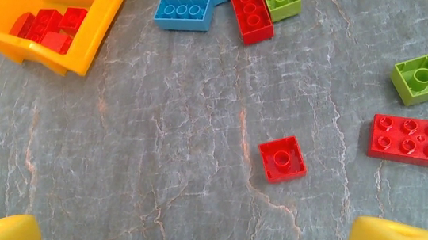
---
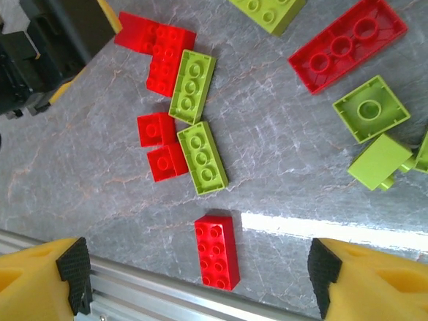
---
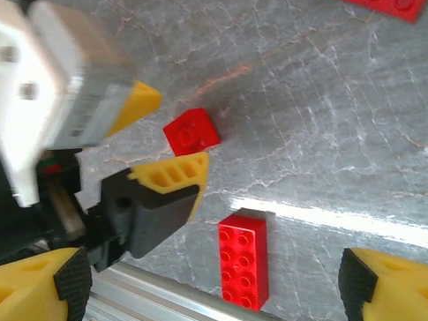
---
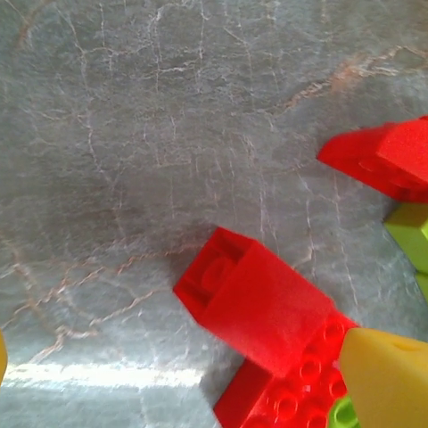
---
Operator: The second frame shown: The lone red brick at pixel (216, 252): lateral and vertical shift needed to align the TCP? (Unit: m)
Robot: Move 0.017 m to the right and 0.134 m down to align with the lone red brick at pixel (216, 252).
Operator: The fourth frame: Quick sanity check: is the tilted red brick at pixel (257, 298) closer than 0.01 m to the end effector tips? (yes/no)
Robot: no
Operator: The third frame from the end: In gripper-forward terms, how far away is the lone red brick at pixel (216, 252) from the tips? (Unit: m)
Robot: Close to 0.125 m.
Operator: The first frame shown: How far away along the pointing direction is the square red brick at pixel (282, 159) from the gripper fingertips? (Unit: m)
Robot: It's 0.153 m.
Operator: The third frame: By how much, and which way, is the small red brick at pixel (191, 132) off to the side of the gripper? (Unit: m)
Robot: Roughly 0.016 m to the left.
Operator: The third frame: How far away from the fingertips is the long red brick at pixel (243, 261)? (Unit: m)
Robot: I estimate 0.169 m.
